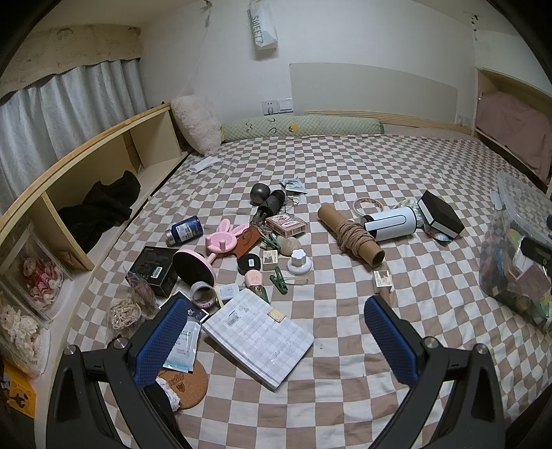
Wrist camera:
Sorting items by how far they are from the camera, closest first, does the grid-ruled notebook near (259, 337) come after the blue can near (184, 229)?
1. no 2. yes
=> 1
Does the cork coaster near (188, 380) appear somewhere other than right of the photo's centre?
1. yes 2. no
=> 1
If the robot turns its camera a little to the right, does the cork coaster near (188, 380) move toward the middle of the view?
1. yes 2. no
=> 2
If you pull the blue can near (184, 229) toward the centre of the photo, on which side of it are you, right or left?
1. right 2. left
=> 1
